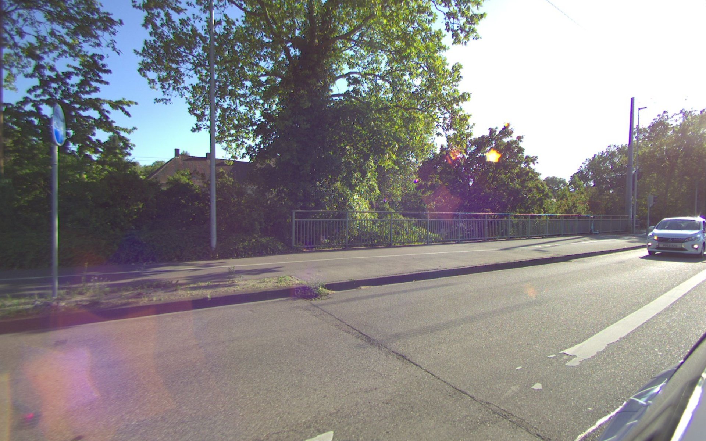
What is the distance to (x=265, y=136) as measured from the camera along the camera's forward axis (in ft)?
46.3

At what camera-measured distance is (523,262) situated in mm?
11173

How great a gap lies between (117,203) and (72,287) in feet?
15.9

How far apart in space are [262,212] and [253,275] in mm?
3966

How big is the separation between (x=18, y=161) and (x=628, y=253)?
814 inches

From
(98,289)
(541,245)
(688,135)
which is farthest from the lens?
(688,135)

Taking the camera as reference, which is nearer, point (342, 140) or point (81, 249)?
point (81, 249)

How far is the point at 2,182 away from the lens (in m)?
8.81

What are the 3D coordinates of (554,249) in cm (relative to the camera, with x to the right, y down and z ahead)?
(768, 119, 1359)

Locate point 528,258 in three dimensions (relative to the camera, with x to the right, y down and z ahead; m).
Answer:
(5.61, 1.25, 11.39)

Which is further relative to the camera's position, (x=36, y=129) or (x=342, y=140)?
(x=342, y=140)

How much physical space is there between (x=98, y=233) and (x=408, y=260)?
8.16 m

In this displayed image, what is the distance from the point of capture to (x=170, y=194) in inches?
459

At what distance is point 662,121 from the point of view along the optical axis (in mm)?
40148

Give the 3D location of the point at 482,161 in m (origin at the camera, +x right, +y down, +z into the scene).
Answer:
(12.19, -4.77, 33.12)

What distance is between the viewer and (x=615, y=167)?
261 ft

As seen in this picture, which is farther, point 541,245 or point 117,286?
point 541,245

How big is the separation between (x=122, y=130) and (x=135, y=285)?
10820 mm

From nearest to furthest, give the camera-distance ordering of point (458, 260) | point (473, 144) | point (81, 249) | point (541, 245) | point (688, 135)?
point (81, 249) < point (458, 260) < point (541, 245) < point (473, 144) < point (688, 135)

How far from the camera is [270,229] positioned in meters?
12.1

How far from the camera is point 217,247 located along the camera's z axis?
10440 millimetres

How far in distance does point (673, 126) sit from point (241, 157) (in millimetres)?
49547

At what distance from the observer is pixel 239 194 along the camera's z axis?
13.9 meters
